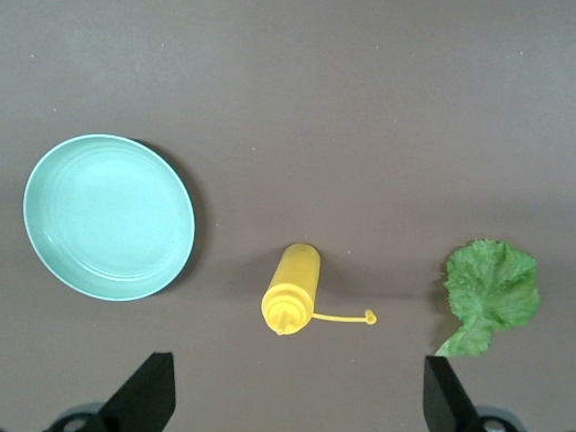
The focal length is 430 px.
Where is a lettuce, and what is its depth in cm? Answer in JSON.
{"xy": [490, 284], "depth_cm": 51.6}
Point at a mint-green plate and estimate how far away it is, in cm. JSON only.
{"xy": [106, 207], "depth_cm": 50.3}
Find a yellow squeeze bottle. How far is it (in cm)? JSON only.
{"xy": [290, 297], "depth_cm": 37.5}
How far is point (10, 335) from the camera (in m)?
0.550
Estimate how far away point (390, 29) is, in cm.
46.3
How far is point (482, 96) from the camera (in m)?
0.477
